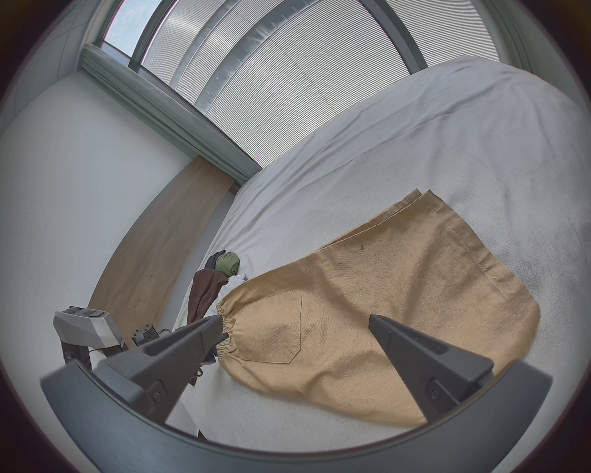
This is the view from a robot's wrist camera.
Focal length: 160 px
In camera coordinates, the spot at (245, 150) has a depth of 1.20 meters.
Relative to the camera, the spot at (217, 143) is deeper than the spot at (357, 310) by 0.87 meters.
The camera depth at the spot at (424, 217) is 0.18 meters.
